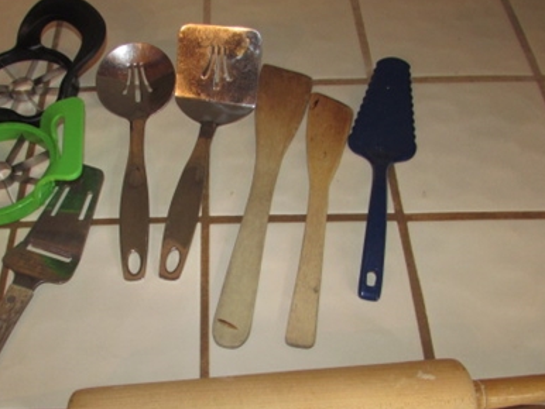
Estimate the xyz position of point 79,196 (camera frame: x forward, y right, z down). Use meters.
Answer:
(0.48, -0.17, -0.01)

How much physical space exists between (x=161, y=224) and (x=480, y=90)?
1.19 feet

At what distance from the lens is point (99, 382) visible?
395 mm

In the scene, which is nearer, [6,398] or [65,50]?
[6,398]

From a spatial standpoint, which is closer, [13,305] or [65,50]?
[13,305]

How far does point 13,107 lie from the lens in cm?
54

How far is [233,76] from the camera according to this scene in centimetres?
56

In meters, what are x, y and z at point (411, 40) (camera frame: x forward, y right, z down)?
(0.64, 0.15, -0.18)

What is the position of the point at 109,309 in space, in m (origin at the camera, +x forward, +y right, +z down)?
(0.43, -0.13, 0.09)

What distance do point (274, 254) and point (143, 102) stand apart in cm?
21

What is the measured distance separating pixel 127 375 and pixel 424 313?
0.79ft

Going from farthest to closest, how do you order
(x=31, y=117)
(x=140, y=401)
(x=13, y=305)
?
(x=31, y=117) → (x=13, y=305) → (x=140, y=401)

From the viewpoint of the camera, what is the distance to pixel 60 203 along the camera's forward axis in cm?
47

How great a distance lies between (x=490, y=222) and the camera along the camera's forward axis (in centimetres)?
51

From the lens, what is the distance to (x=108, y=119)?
0.55m

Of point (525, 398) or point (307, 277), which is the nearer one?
point (525, 398)

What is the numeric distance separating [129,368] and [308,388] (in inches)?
5.8

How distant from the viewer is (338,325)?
439 millimetres

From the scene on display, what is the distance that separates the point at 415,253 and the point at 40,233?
0.33m

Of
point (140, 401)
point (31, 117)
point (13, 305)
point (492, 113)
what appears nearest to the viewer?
point (140, 401)

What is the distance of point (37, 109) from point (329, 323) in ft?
1.18

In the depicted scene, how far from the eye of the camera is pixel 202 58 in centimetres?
56

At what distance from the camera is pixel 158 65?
0.57m
